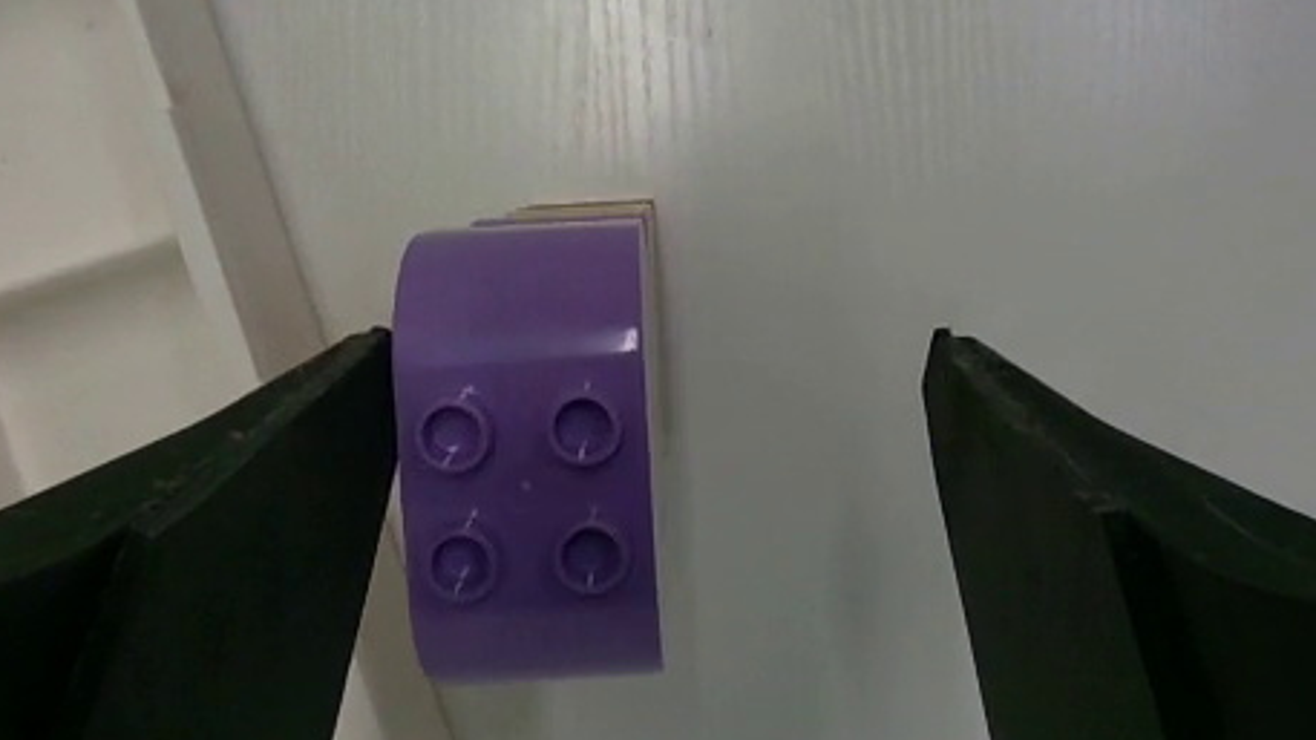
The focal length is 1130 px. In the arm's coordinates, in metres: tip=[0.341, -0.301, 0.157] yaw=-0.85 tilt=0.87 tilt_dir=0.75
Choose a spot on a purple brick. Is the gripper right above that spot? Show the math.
Purple brick: pixel (516, 315)
Going straight down, the gripper lands at: (659, 363)
Error right in the image ≈ -0.017 m
Error up in the image ≈ 0.007 m
Image right, in the arm's axes = (cos(yaw), sin(yaw)) = (cos(-0.85), sin(-0.85)) = (0.660, -0.751)
Image up, in the arm's axes = (-sin(yaw), cos(yaw)) = (0.751, 0.660)
Move = error right * image right + error up * image up = -0.017 * (0.660, -0.751) + 0.007 * (0.751, 0.660) = (-0.006, 0.017) m
New position = tip + move = (0.341, -0.301) + (-0.006, 0.017) = (0.335, -0.284) m
Length of the move = sqrt((-0.006)^2 + 0.017^2) = 0.018 m
Lined up (within 0.02 m)? 0.018 < 0.02, so yes
